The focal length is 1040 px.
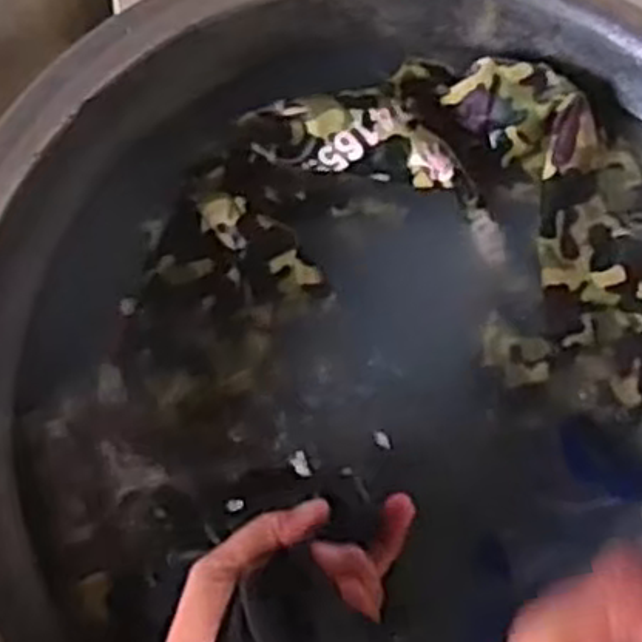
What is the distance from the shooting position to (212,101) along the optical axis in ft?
2.603

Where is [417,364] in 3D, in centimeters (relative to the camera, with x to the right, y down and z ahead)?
(7.0, 3.1, 77.5)

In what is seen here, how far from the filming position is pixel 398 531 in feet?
1.716

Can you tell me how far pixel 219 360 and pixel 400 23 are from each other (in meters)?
0.303

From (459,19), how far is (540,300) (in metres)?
0.237

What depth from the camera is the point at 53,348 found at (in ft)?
2.464

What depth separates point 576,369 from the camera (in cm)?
79.1

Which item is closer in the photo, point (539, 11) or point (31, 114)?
point (31, 114)

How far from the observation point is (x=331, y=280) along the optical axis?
31.05 inches

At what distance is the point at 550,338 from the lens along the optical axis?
78.9 cm

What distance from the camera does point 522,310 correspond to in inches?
31.30

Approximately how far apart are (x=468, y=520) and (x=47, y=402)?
310mm

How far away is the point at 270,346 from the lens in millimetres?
774

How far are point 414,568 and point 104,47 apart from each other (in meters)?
0.427

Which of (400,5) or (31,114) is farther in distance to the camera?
(400,5)

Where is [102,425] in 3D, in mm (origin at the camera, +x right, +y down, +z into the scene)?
(-157, 74, 750)

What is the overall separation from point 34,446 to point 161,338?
0.385 ft

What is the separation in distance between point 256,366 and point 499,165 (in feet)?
0.822

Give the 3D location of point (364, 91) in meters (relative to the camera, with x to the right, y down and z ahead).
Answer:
(0.034, -0.179, 0.798)

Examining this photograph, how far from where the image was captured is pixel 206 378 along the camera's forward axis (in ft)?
2.519
